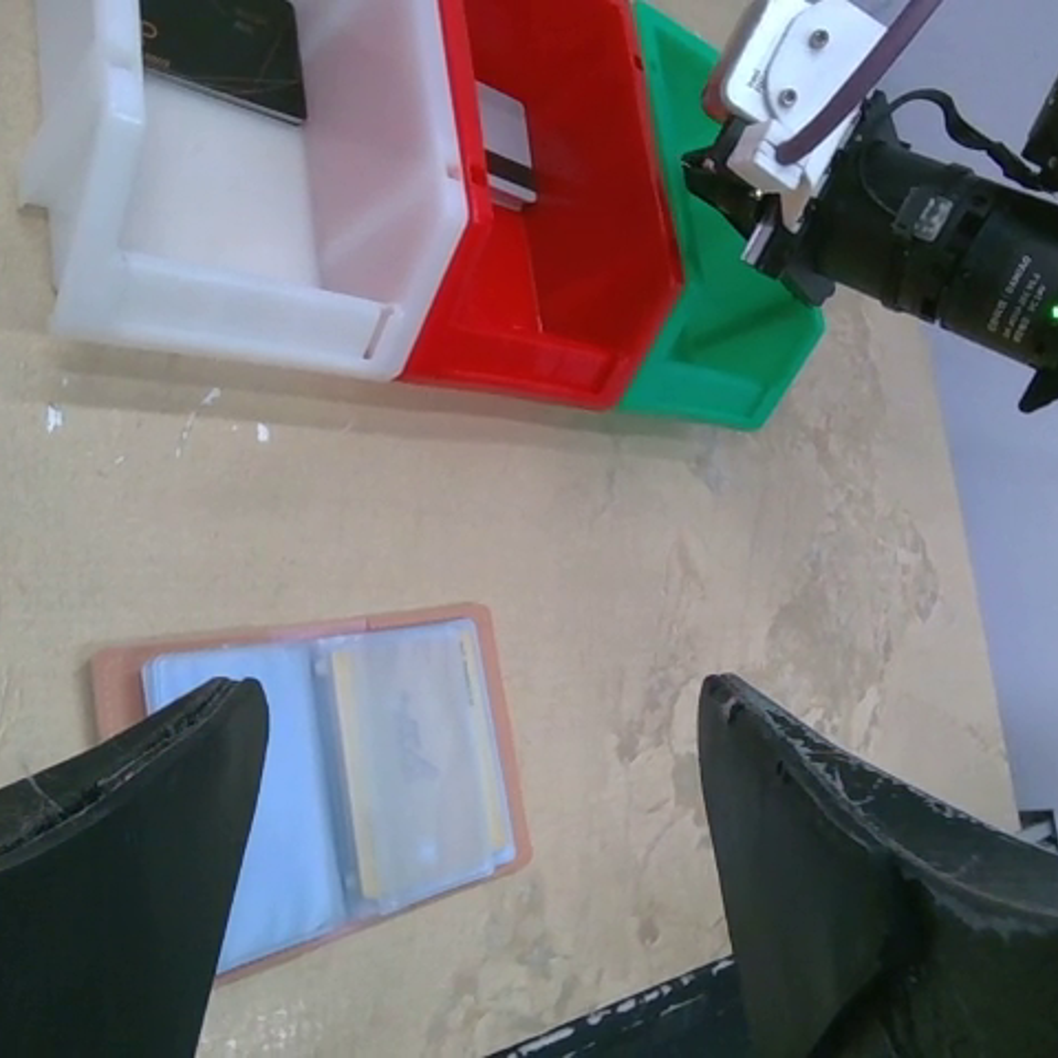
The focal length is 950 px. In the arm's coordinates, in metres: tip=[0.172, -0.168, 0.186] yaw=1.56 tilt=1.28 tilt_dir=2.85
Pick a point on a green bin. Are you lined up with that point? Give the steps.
Green bin: at (737, 340)
Where the gripper would land if it went straight down: (81, 775)
Error right in the picture ~ 0.274 m
Error up in the picture ~ 0.232 m
Picture right, in the arm's axes = (cos(yaw), sin(yaw)) = (cos(1.56), sin(1.56)) = (0.011, 1.000)
Picture up, in the arm's axes = (-sin(yaw), cos(yaw)) = (-1.000, 0.011)
Move = error right * picture right + error up * picture up = 0.274 * (0.011, 1.000) + 0.232 * (-1.000, 0.011) = (-0.229, 0.277) m
Target = tip + move = (0.172, -0.168) + (-0.229, 0.277) = (-0.057, 0.109) m
Length of the move = sqrt((-0.229)**2 + 0.277**2) = 0.359 m
Lined up (within 0.02 m)? 0.359 >= 0.02, so no
